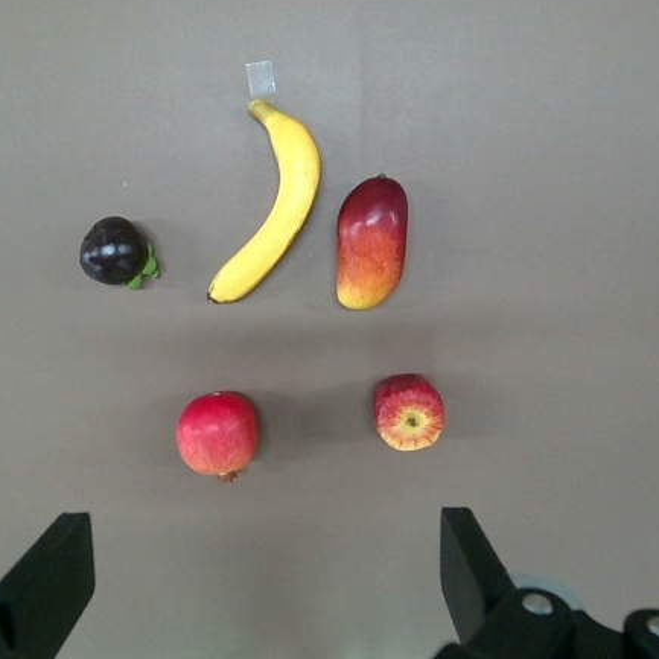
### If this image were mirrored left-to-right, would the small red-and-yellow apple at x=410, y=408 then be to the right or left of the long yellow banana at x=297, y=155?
Left

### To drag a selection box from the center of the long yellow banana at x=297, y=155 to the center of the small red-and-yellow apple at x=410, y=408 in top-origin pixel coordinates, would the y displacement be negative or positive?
Positive

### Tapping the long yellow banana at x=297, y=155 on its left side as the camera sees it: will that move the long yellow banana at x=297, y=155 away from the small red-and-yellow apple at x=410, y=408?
No

